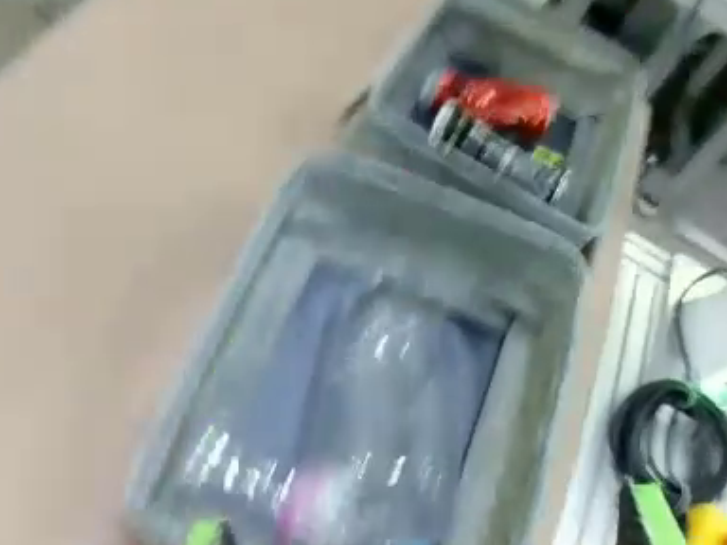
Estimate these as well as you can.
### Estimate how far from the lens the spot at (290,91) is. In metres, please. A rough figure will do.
0.63 m, roughly.

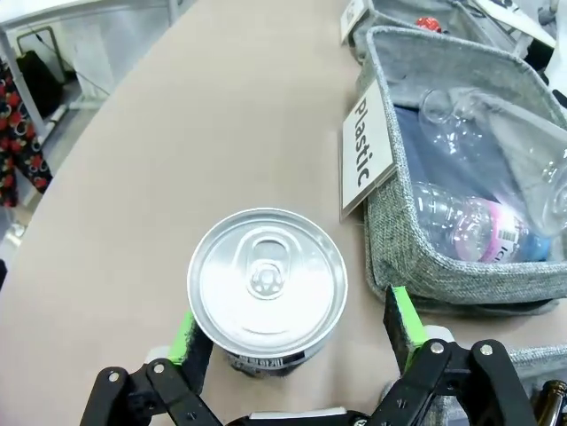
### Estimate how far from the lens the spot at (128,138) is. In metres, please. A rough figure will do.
0.31 m, roughly.

